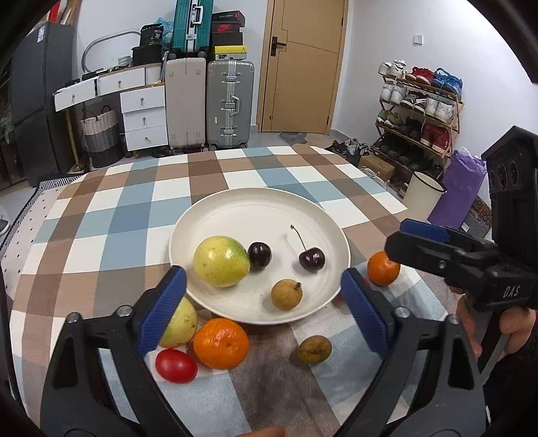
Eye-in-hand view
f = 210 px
- Would it be correct to say the red tomato at pixel (176, 366) sits farther from the lens than the yellow-green citrus at pixel (220, 261)?
[1] yes
[2] no
- 2
- If a point cloud filter discards everything beyond a cutoff distance, which of the yellow-green citrus at pixel (220, 261) or the red tomato at pixel (176, 366) could survive while the other is cut?
[1] the red tomato
[2] the yellow-green citrus
- 1
- Which side of the frame, right or left, is free of the red tomato at pixel (176, 366)?
[1] right
[2] left
- 1
